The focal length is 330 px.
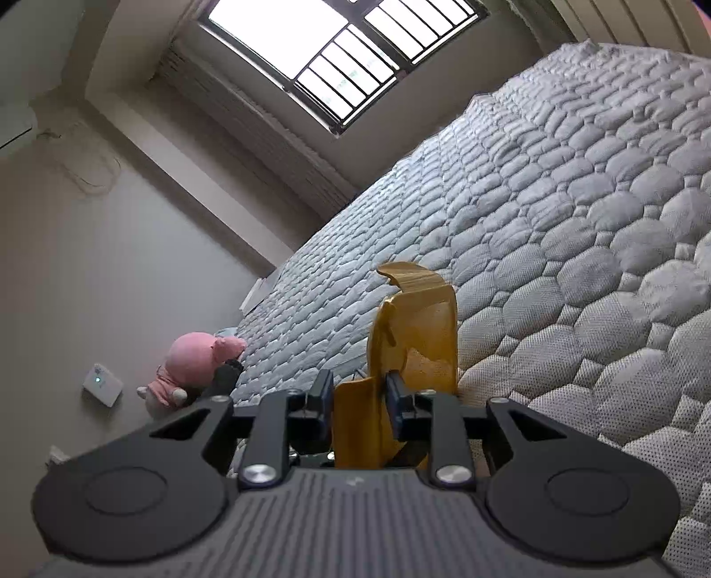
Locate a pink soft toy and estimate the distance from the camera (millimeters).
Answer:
(196, 365), 1073 millimeters

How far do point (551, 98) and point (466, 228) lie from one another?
17.09 inches

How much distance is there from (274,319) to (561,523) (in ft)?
3.635

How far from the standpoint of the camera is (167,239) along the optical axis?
1559mm

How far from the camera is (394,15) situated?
1.466 meters

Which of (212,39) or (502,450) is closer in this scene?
(502,450)

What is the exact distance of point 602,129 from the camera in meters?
0.368

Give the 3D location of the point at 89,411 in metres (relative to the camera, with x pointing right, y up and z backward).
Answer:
(-1.068, -0.453, -0.957)

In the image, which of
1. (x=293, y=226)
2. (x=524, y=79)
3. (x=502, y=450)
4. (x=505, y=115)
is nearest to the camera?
(x=502, y=450)

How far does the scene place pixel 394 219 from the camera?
837 millimetres

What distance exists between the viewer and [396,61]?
167.0 centimetres

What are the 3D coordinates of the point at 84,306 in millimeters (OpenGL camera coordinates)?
(-1199, -32, -1106)

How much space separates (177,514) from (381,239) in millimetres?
799

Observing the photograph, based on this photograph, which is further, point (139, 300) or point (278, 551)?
point (139, 300)

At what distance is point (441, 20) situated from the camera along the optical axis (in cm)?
141.8

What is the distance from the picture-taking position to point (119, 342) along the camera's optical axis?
1.175 m

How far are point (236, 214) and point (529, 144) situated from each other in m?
1.715

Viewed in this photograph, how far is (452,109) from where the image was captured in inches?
67.96
